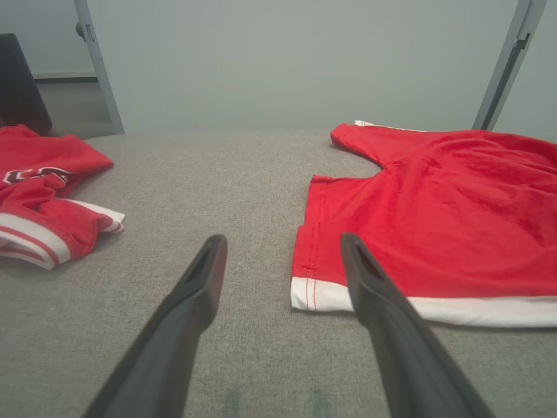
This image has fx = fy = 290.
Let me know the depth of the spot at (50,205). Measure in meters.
0.217 meters
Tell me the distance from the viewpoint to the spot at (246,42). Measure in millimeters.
608 millimeters
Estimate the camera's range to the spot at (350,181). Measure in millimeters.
289 millimeters
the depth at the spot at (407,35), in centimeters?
60.6 centimeters
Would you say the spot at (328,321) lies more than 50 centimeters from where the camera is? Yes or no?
no
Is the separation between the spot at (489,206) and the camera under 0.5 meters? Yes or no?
yes
